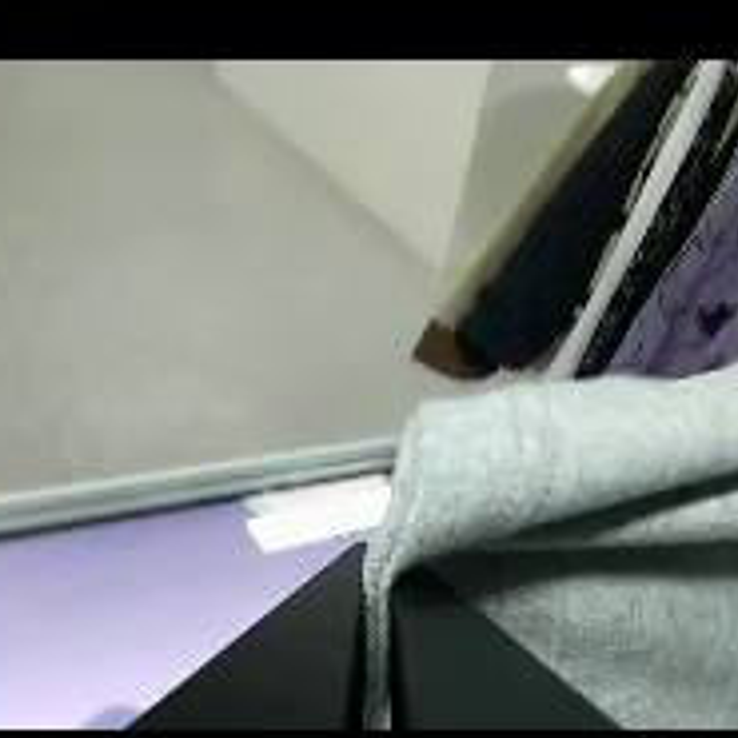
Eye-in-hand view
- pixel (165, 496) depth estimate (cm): 105.0
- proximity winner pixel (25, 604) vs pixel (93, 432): pixel (25, 604)
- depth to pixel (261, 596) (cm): 95.5
